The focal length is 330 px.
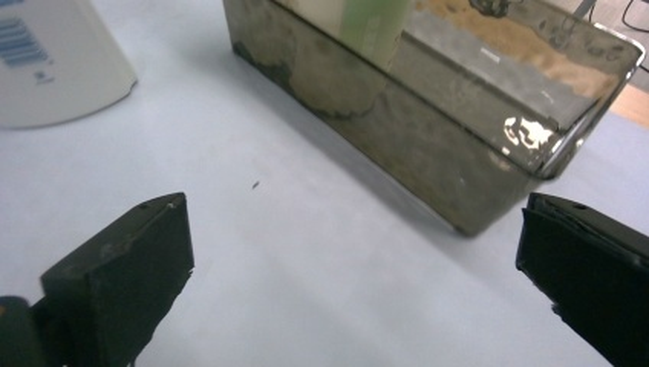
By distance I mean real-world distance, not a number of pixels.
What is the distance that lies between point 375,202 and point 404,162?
0.033m

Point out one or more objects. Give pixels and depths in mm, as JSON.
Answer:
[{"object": "basket wall", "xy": [427, 138], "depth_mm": 188}]

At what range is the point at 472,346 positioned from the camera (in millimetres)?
184

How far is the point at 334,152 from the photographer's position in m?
0.247

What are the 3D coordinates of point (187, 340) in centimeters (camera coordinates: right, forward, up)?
(-7.2, 17.5, -8.4)

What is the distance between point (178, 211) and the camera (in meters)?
0.078

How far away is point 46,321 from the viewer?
5.4 centimetres

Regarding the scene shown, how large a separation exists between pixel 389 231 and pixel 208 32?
24.8 centimetres

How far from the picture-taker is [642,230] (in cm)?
23.1

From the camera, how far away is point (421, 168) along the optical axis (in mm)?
208

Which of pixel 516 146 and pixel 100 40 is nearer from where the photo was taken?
pixel 100 40

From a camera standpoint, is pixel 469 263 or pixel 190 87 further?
pixel 190 87

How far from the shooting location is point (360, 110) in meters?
0.217

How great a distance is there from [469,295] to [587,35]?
200 millimetres

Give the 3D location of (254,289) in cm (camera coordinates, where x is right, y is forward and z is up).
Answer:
(-4.0, 19.2, -6.2)

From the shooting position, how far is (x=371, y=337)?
182 millimetres

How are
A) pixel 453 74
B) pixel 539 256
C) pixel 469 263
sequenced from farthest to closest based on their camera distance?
1. pixel 453 74
2. pixel 469 263
3. pixel 539 256

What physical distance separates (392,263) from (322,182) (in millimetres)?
72
